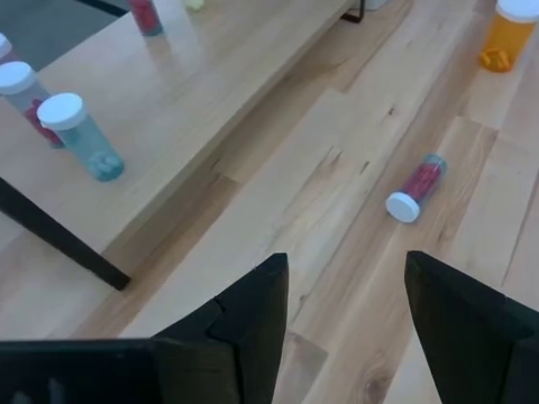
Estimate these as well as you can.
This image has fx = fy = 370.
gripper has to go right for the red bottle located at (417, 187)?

yep

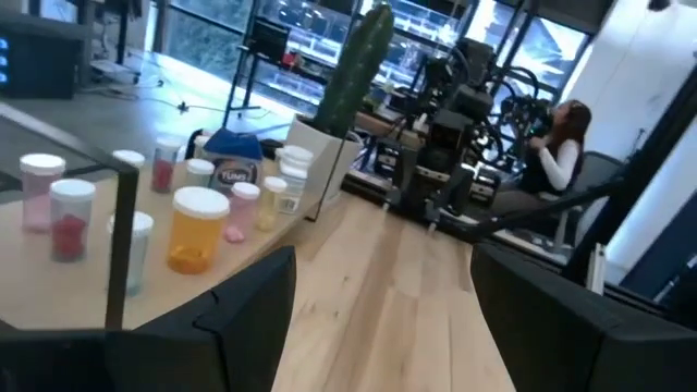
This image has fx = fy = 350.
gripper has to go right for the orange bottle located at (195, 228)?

nope

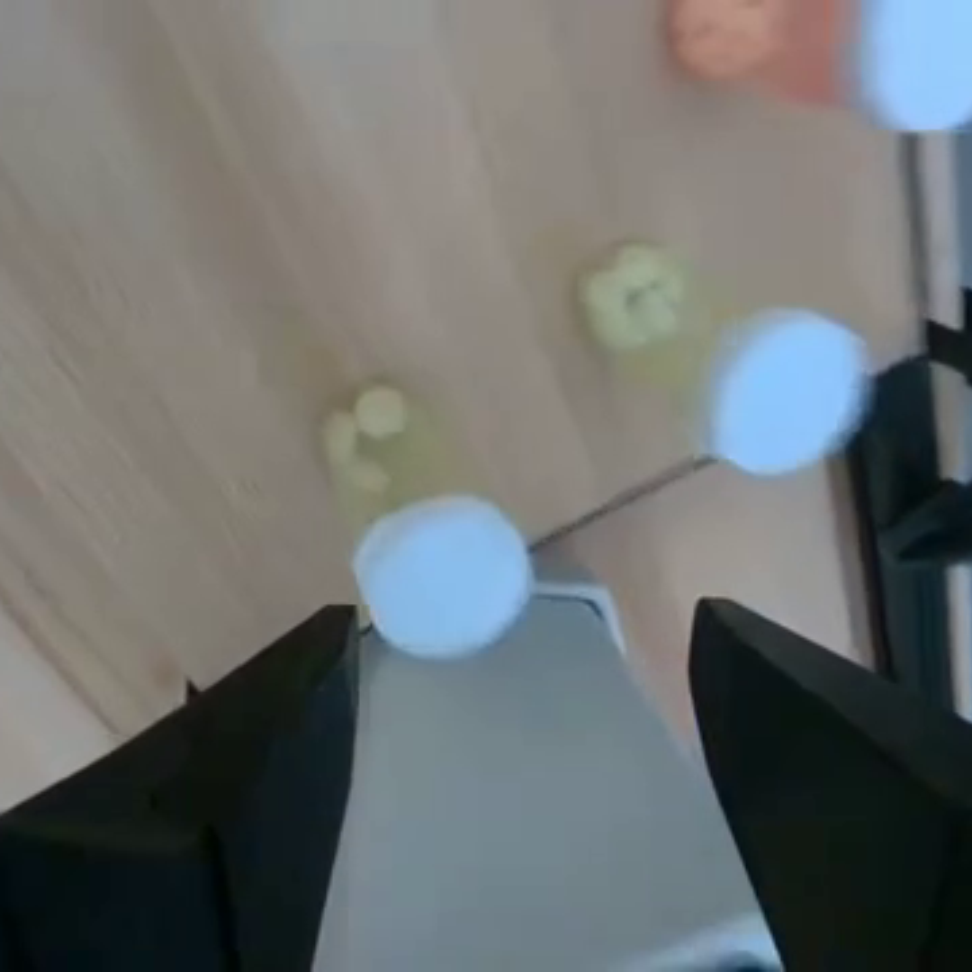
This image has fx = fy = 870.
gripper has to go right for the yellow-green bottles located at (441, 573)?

nope

